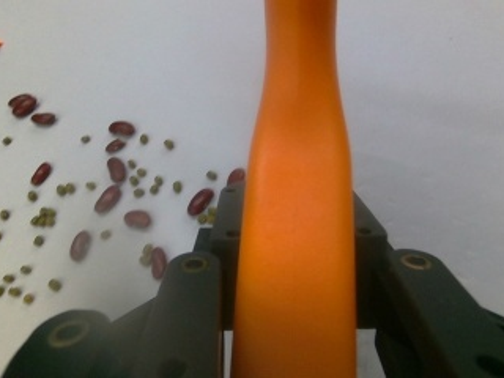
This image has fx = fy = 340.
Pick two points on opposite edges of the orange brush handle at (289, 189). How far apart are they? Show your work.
Real span ≈ 2.3 cm
Edges: (246, 189), (350, 189)
Span in pixels = 350 - 246 = 104 px
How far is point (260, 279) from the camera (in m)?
0.069
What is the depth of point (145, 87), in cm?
21.6
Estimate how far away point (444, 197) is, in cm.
15.3
